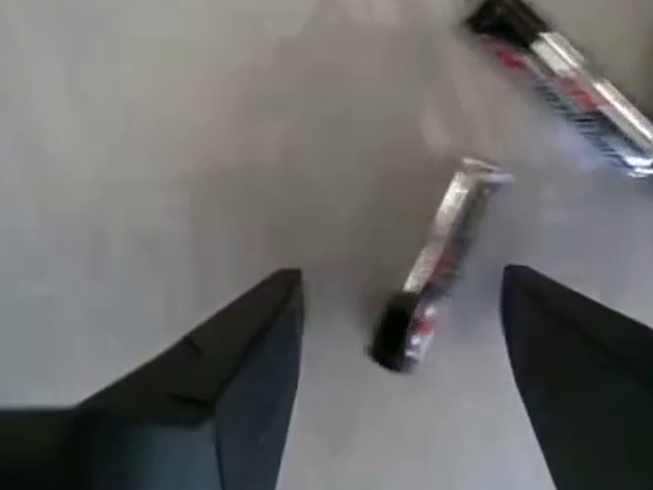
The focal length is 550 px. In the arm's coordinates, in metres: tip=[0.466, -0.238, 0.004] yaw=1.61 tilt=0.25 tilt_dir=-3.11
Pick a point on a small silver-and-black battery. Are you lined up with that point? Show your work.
Small silver-and-black battery: pixel (429, 269)
Where the gripper would land: (403, 297)
Gap right in the picture ≈ 0.004 m
Gap up in the picture ≈ 0.007 m
Picture right, in the arm's axes = (cos(yaw), sin(yaw)) = (cos(1.61), sin(1.61)) = (-0.039, 0.999)
Picture up, in the arm's axes = (-sin(yaw), cos(yaw)) = (-0.999, -0.039)
Move = gap right × picture right + gap up × picture up = 0.004 × (-0.039, 0.999) + 0.007 × (-0.999, -0.039) = (-0.007, 0.004) m
Goal = tip + move = (0.466, -0.238) + (-0.007, 0.004) = (0.459, -0.234) m
Distance to move = √((-0.007)² + 0.004²) = 0.008 m
Lined up (within 0.02 m)? 0.008 < 0.02, so yes
